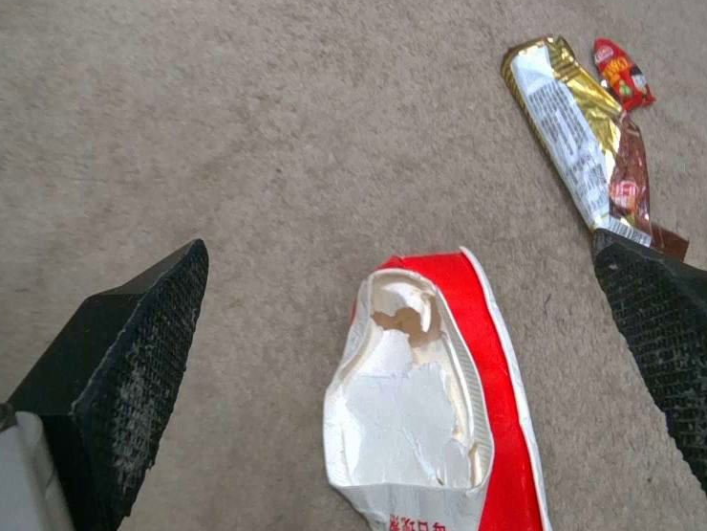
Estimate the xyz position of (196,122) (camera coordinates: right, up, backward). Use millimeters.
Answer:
(-110, 75, -323)

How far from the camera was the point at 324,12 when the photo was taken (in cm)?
39.6

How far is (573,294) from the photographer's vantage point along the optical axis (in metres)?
0.32

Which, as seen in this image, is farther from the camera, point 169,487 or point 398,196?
point 398,196

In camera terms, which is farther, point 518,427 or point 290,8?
point 290,8

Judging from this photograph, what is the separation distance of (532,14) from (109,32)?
38.1 centimetres

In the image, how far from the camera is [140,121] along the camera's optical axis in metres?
0.32

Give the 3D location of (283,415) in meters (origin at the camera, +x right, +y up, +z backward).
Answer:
(-0.038, -0.060, -0.253)

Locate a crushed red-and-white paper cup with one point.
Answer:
(436,402)

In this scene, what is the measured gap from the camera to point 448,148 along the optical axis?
356 mm

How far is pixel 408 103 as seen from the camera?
369 millimetres

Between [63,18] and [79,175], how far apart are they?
117 millimetres

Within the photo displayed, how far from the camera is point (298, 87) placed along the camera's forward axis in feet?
1.16

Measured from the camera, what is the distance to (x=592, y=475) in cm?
26.8

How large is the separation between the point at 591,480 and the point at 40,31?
429 mm

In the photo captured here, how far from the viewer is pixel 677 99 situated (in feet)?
1.44

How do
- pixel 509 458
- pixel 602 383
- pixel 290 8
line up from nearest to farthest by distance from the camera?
pixel 509 458
pixel 602 383
pixel 290 8

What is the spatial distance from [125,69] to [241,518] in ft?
0.82
